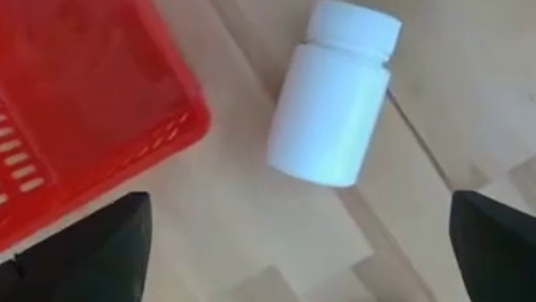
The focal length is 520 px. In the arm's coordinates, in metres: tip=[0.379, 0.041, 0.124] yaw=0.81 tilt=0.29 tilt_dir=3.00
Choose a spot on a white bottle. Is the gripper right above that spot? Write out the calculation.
White bottle: at (337, 79)
Where the gripper would land: (335, 148)
Gap right in the picture ≈ 0.001 m
Gap up in the picture ≈ 0.027 m
Picture right, in the arm's axes = (cos(yaw), sin(yaw)) = (cos(0.81), sin(0.81)) = (0.689, 0.724)
Picture up, in the arm's axes = (-sin(yaw), cos(yaw)) = (-0.724, 0.689)
Move = gap right × picture right + gap up × picture up = 0.001 × (0.689, 0.724) + 0.027 × (-0.724, 0.689) = (-0.019, 0.019) m
New position = tip + move = (0.379, 0.041) + (-0.019, 0.019) = (0.360, 0.060) m
Distance to move = √((-0.019)² + 0.019²) = 0.027 m
Lined up (within 0.02 m)? 0.027 ≥ 0.02, so no
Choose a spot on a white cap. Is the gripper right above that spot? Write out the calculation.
White cap: at (352, 28)
Where the gripper would land: (335, 148)
Gap right in the picture ≈ 0.005 m
Gap up in the picture ≈ 0.045 m
Picture right, in the arm's axes = (cos(yaw), sin(yaw)) = (cos(0.81), sin(0.81)) = (0.689, 0.724)
Picture up, in the arm's axes = (-sin(yaw), cos(yaw)) = (-0.724, 0.689)
Move = gap right × picture right + gap up × picture up = 0.005 × (0.689, 0.724) + 0.045 × (-0.724, 0.689) = (-0.029, 0.035) m
New position = tip + move = (0.379, 0.041) + (-0.029, 0.035) = (0.350, 0.076) m
Distance to move = √((-0.029)² + 0.035²) = 0.045 m
Lined up (within 0.02 m)? 0.045 ≥ 0.02, so no
